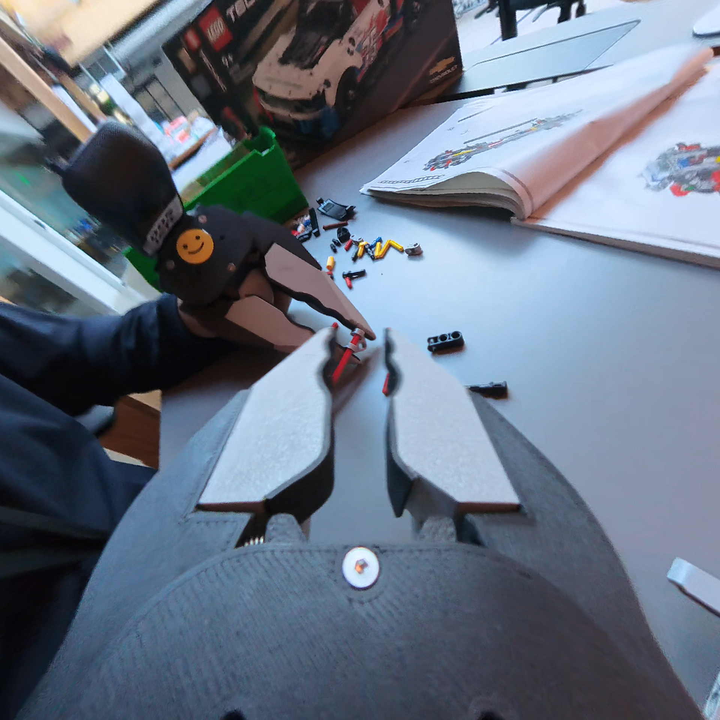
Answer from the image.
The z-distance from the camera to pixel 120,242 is 456.9 cm.
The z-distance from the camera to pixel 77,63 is 435.4 cm.
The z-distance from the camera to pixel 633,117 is 22.5 cm.
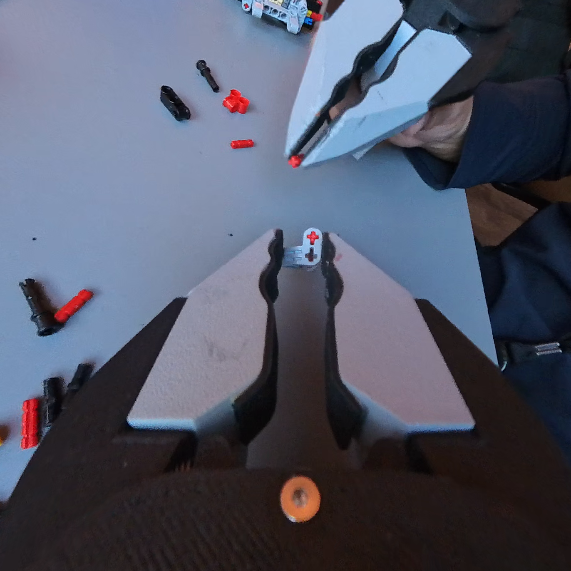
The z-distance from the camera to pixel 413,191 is 27.0 cm.
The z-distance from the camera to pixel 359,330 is 8.5 cm.
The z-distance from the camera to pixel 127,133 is 19.1 cm.
